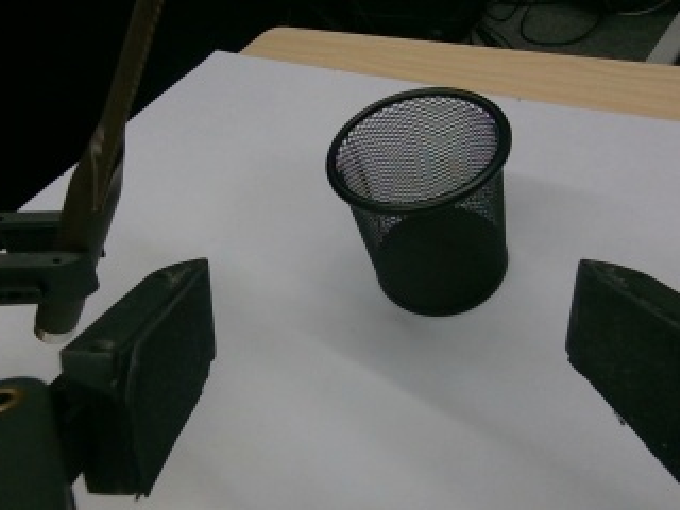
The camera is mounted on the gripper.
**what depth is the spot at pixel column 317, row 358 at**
About 0.279 meters from the camera.

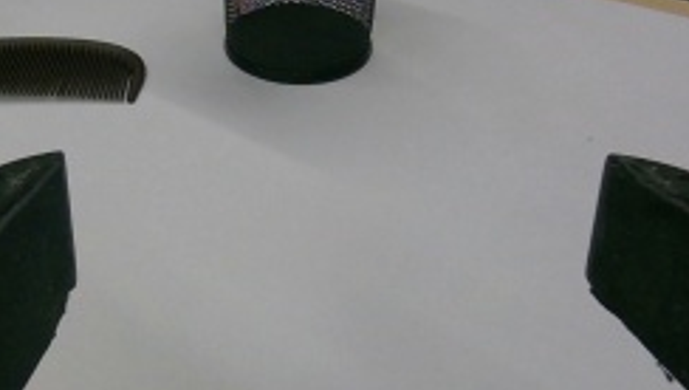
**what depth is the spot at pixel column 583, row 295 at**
About 0.230 meters from the camera.

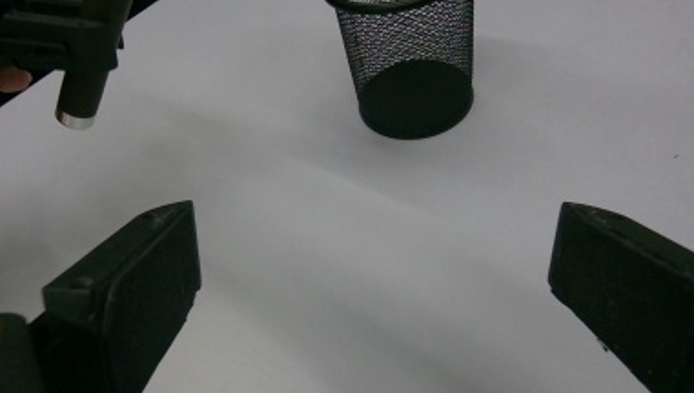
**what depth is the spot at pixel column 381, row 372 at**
About 0.187 meters from the camera.

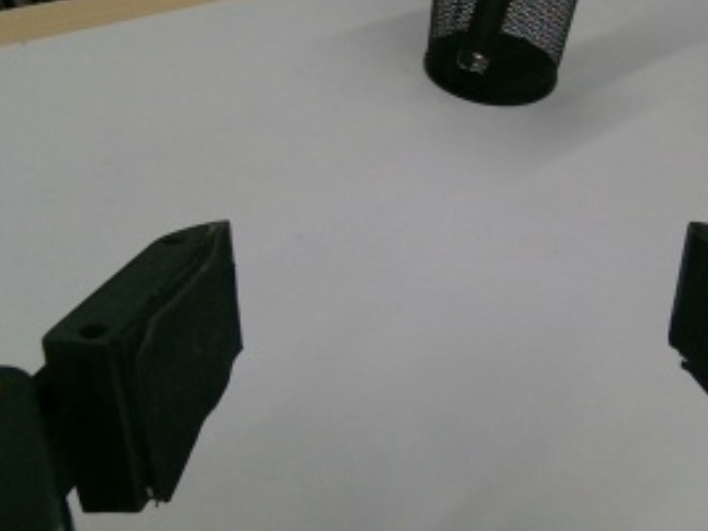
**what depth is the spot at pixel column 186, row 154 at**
About 0.288 meters from the camera.

